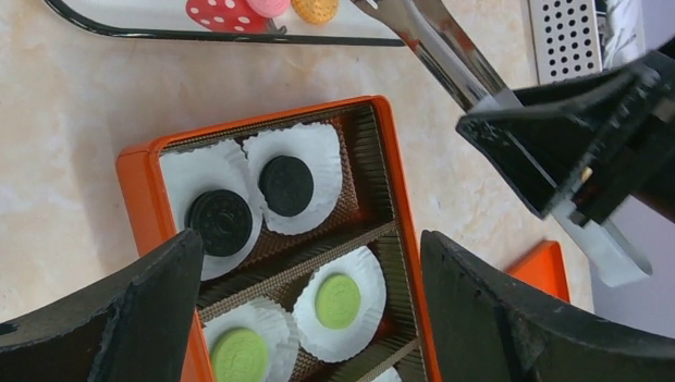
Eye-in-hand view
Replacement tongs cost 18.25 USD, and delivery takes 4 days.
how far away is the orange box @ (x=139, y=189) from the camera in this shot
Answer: 10.4 in.
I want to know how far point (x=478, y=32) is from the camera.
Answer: 22.7 in.
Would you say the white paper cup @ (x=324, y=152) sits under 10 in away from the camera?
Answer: No.
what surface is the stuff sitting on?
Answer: a beige marble-look tabletop
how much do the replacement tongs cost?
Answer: 18.25 USD
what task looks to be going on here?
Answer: Round dark and green treats are being sorted into paper liners in a divided box.
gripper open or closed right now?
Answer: open, jaws wide apart
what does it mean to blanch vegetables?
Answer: boil briefly, then chill in ice water
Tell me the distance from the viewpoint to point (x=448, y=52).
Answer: 11.2 in.
